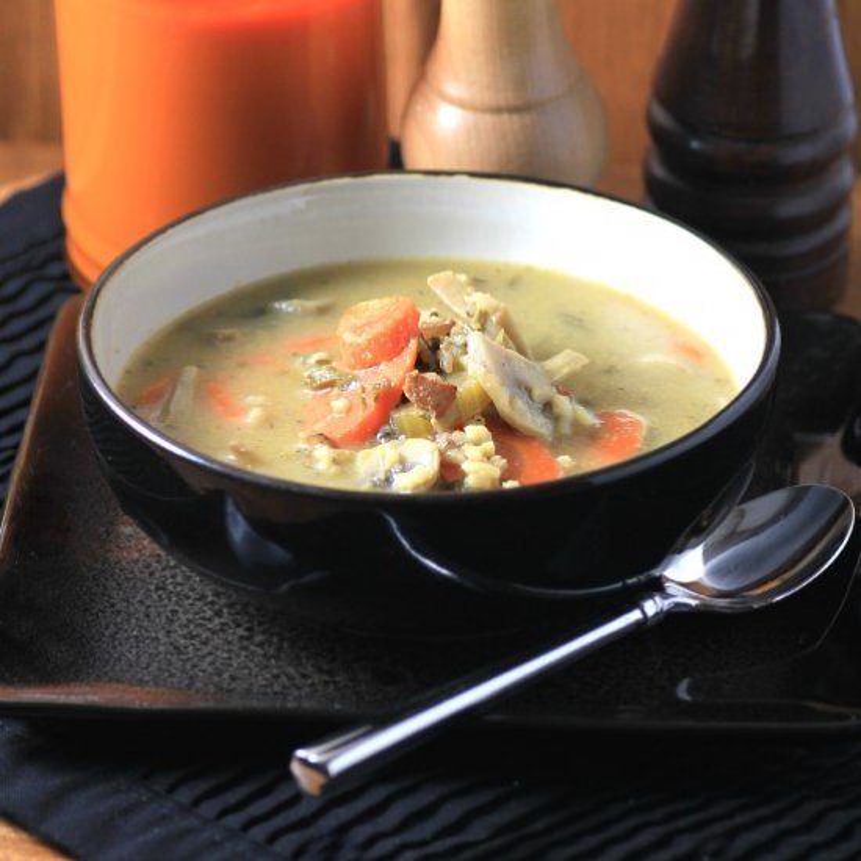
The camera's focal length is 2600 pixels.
Input: Please, the length of the bowl rim seen at [432, 501]? Measure in mm. Reply in plain English.
Output: My estimate is 150mm.
Input: The black ceramic bowl seen at [426, 526] — real length? Measure in mm. Reply in plain English.
Output: Approximately 154mm.
